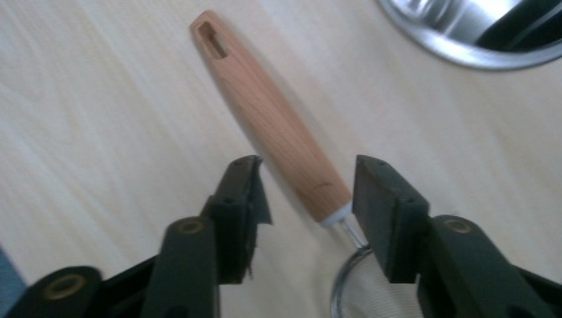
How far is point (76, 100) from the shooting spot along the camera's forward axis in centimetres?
16.0

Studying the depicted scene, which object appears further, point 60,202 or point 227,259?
point 60,202

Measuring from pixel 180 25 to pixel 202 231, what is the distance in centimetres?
13.5

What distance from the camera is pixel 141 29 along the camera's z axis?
160 millimetres

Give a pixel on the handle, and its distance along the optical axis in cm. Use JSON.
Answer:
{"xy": [265, 113], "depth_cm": 14.8}

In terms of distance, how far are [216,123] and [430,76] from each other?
0.400 ft

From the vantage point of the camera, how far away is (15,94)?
160 mm

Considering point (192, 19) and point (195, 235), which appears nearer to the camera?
point (195, 235)

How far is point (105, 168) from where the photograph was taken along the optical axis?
16.1 centimetres

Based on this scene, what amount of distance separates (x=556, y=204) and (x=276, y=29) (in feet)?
0.604

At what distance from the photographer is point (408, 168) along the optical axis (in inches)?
6.34

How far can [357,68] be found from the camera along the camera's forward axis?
16.0 centimetres

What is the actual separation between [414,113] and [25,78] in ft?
0.716

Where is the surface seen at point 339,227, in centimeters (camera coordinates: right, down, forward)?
(3.3, 3.8, 16.0)

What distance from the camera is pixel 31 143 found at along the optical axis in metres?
0.161

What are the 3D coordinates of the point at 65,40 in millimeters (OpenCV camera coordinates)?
(-120, -66, 160)

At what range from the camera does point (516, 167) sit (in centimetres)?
16.0

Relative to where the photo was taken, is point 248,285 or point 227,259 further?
point 248,285
